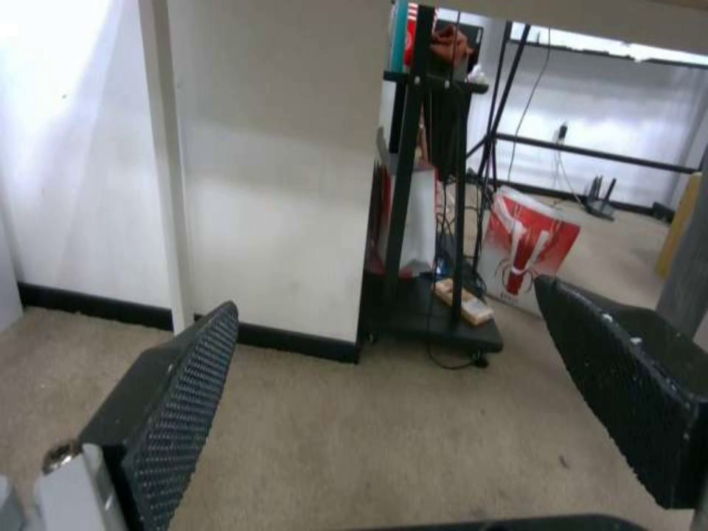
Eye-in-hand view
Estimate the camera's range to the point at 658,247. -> 232.8cm.
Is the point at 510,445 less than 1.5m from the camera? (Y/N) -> Y.
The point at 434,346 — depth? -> 109.1cm.
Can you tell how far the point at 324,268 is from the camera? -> 89.3cm.
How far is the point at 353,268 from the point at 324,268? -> 7.1cm.
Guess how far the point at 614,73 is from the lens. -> 260.4cm.
